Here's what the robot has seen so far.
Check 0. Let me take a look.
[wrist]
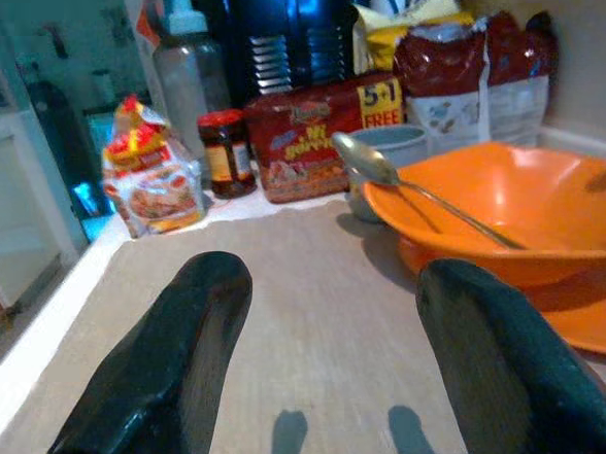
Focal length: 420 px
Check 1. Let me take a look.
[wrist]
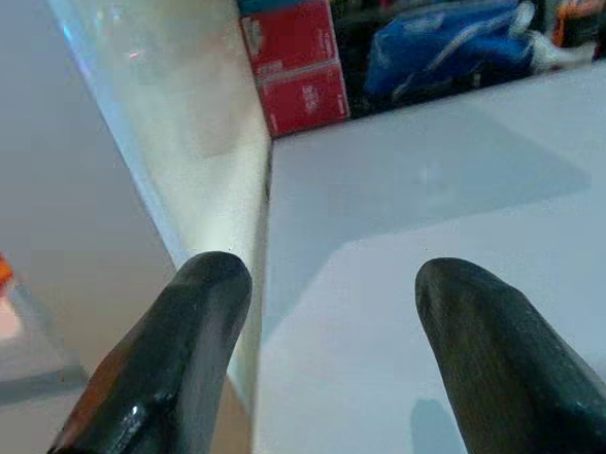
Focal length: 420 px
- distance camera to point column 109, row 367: 62 mm.
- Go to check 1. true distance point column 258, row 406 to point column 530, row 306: 198 mm.
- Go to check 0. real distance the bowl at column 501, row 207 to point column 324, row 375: 218 mm.
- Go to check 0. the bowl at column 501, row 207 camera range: 358 mm.
